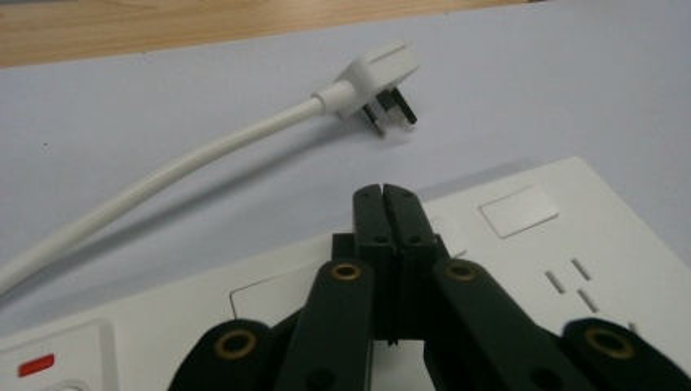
estimated depth of point (372, 98) (cm):
16
estimated depth of point (347, 26) (cm):
23
estimated depth of point (523, 59) (cm):
24
estimated depth of point (129, 311) (cm):
9
estimated depth of point (559, 157) (cm):
19
estimated depth of point (484, 325) (cm):
6
3D distance between point (559, 157) and point (347, 26) (cm):
15
depth to point (328, 100) (cm):
15
